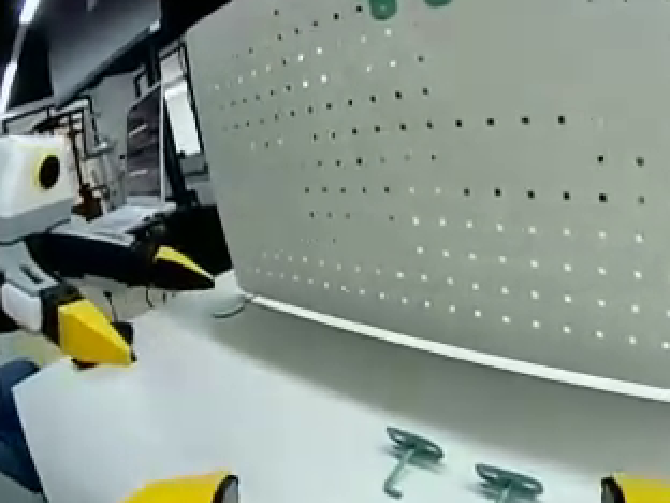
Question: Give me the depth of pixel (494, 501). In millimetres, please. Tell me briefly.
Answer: Relative to the camera, pixel (494, 501) sits at a depth of 232 mm.

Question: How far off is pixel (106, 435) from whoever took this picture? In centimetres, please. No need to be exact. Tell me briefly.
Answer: The range from the camera to pixel (106, 435) is 38 cm.

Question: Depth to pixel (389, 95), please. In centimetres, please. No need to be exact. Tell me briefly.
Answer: In this image, the depth of pixel (389, 95) is roughly 34 cm.

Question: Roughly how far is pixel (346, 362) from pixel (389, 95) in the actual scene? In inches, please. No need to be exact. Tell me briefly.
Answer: The 3D distance between pixel (346, 362) and pixel (389, 95) comes to 10 in.

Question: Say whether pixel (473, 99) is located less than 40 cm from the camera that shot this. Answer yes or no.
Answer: Yes.

